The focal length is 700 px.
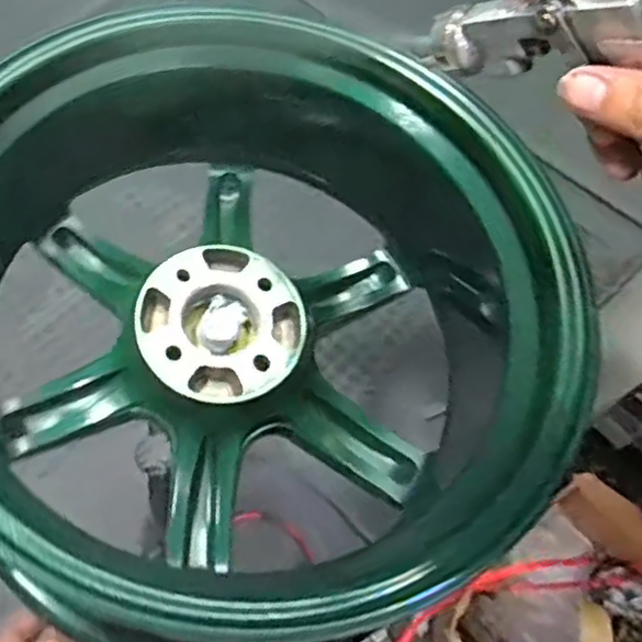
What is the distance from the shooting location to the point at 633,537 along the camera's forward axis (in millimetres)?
1505

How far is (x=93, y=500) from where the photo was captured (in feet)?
4.832

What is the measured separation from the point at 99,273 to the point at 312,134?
24.6 cm

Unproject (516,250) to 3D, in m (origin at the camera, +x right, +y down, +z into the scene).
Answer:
(0.139, -0.060, 0.550)

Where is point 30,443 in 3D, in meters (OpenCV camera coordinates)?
(-0.220, 0.086, 0.536)

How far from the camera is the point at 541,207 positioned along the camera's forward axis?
0.538m

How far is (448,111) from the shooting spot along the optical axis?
22.68 inches

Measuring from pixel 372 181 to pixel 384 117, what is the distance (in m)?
0.082

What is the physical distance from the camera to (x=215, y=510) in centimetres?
58.5

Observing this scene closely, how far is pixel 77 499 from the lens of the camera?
57.57 inches

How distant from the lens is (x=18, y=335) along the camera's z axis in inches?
65.43

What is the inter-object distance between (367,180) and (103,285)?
0.891ft

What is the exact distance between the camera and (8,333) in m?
1.651

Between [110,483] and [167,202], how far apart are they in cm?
81.9

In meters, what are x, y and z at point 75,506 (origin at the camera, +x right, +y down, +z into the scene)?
(-0.494, 0.343, 1.453)

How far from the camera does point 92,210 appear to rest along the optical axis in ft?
6.431
